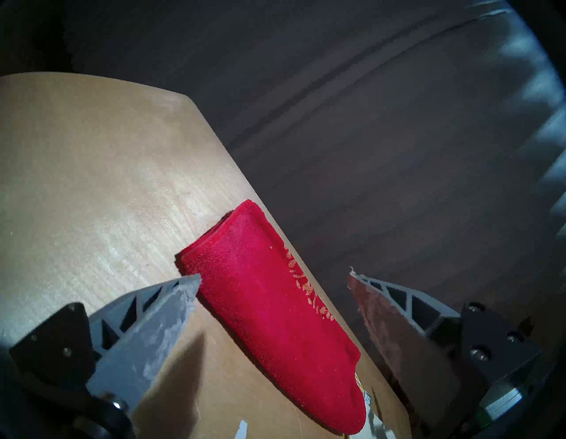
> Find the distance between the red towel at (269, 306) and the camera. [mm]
235
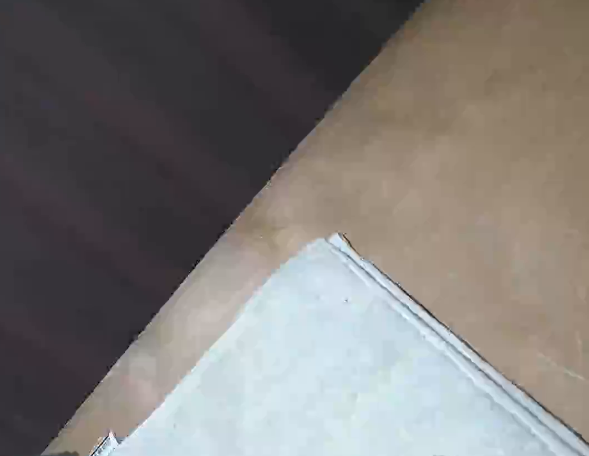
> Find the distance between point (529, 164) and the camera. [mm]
287
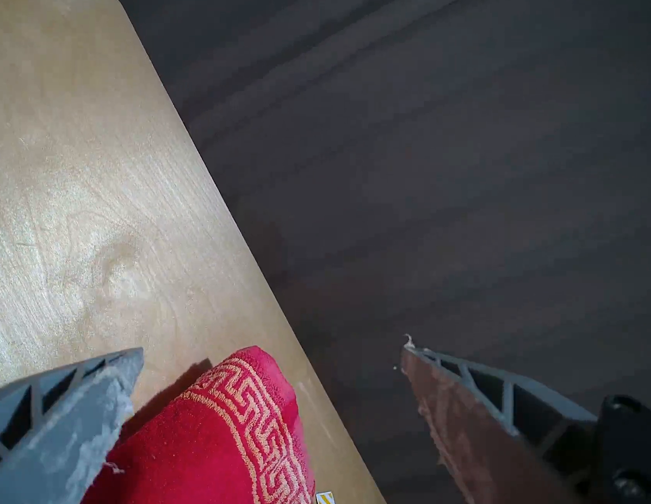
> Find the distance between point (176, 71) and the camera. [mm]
892
